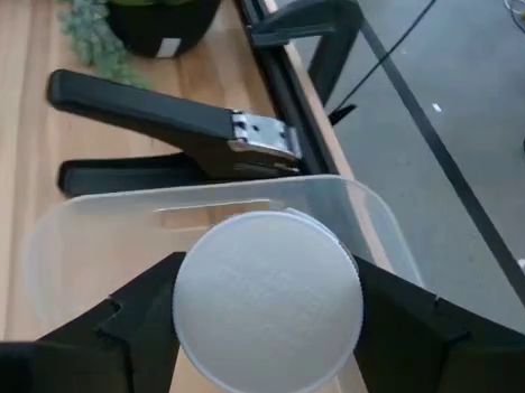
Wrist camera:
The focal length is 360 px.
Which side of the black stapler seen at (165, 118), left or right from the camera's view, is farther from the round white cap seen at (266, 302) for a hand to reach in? left
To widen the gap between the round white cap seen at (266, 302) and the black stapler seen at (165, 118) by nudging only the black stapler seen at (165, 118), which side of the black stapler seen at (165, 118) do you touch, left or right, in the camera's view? right
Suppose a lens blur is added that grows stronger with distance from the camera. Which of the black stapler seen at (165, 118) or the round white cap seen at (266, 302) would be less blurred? the round white cap
